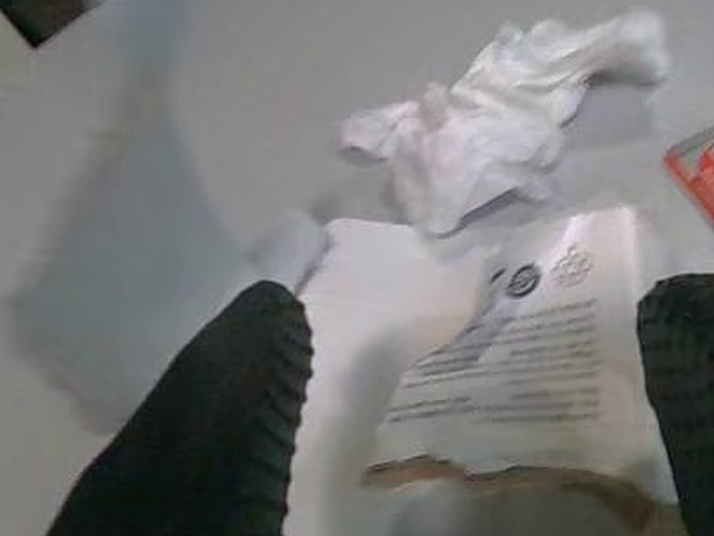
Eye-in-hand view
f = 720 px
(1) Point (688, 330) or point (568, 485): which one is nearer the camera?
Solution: point (688, 330)
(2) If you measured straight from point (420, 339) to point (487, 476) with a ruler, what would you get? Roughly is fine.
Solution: 7 centimeters
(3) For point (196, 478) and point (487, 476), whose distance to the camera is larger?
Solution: point (487, 476)
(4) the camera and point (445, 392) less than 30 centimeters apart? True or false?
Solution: true
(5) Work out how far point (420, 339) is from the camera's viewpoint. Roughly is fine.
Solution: 19 centimeters
